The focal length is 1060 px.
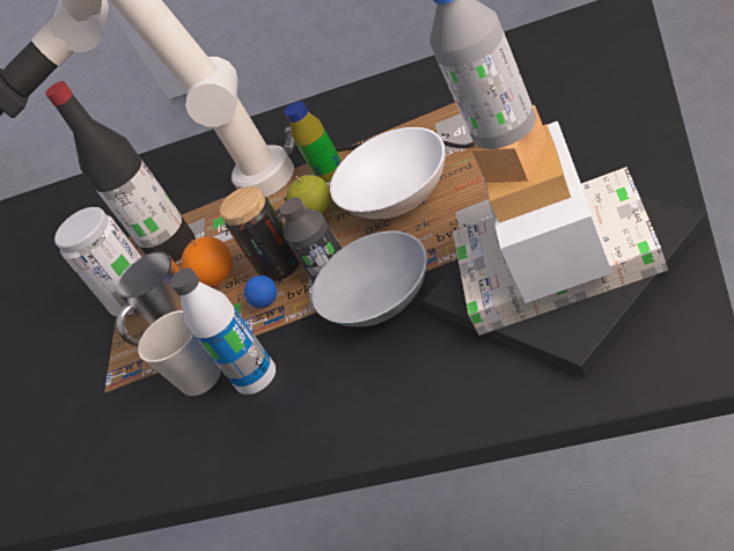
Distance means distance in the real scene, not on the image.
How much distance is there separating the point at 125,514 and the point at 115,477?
0.216ft

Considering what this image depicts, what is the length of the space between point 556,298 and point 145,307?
21.23 inches

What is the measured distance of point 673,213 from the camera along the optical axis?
1.17 metres

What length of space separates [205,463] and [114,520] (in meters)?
0.12

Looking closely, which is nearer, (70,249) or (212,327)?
(212,327)

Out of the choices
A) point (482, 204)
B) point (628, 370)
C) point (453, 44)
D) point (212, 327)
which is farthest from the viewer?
point (482, 204)

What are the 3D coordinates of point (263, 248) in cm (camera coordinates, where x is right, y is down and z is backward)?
(-13.3, -3.5, -136.2)

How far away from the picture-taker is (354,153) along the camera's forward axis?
4.782ft

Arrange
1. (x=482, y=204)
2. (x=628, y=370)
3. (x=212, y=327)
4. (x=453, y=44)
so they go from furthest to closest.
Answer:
(x=482, y=204) → (x=212, y=327) → (x=628, y=370) → (x=453, y=44)

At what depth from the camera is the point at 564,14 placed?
1577 millimetres

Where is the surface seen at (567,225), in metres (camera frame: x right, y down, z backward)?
(0.199, -0.050, -1.047)

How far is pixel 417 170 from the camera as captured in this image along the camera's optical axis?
144.3 centimetres

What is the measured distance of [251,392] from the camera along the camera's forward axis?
1.27m

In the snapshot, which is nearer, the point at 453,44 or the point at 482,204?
the point at 453,44

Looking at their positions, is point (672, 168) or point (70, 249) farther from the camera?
point (70, 249)

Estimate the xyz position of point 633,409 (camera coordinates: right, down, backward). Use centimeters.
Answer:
(26.0, 13.0, -103.1)

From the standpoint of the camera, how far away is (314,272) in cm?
134.7

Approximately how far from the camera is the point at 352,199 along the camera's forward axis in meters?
1.43

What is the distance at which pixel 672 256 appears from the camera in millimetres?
1126

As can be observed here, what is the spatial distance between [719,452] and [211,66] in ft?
3.78

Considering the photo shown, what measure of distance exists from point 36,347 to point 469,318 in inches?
27.26

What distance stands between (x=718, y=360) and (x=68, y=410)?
82.8cm

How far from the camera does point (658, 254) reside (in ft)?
3.59
